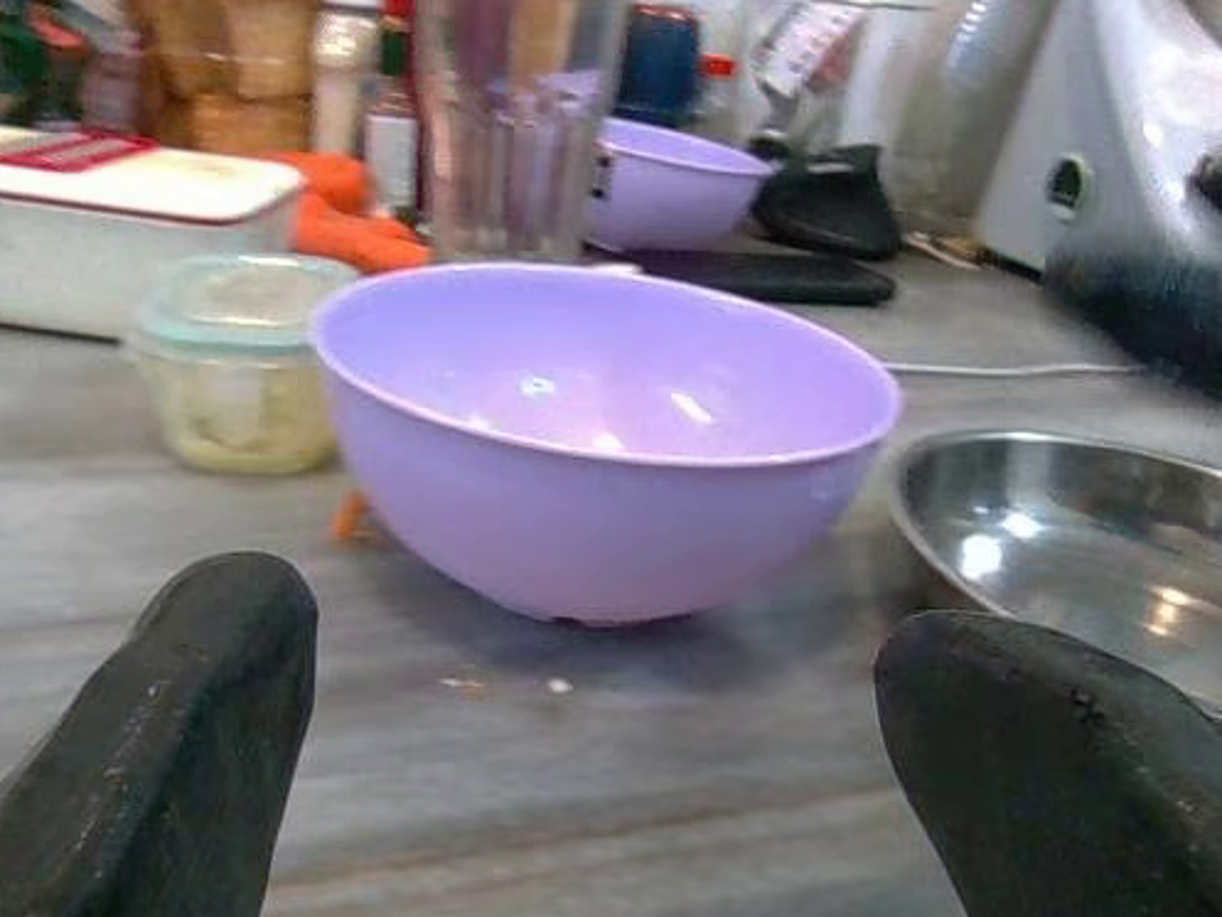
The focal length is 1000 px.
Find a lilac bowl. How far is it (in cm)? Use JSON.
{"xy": [596, 428], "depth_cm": 29.5}
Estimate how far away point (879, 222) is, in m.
0.67
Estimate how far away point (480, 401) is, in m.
0.28
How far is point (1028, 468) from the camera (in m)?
0.29
